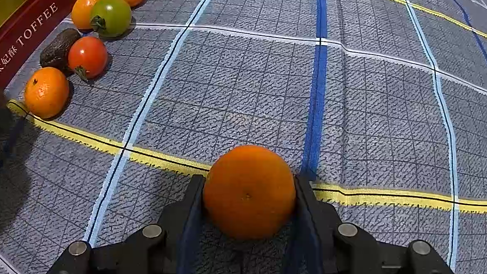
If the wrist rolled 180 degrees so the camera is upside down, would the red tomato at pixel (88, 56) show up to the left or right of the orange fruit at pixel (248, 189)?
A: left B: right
B

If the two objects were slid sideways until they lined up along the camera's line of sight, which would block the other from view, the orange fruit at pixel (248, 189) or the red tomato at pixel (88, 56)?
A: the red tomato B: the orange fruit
B

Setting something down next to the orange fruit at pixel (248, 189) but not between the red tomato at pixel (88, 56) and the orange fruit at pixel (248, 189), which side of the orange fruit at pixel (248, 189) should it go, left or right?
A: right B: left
A

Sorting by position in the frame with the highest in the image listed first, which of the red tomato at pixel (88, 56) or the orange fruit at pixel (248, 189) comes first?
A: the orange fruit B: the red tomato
B

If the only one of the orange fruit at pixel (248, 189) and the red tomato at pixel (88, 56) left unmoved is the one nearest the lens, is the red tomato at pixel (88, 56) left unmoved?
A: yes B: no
B

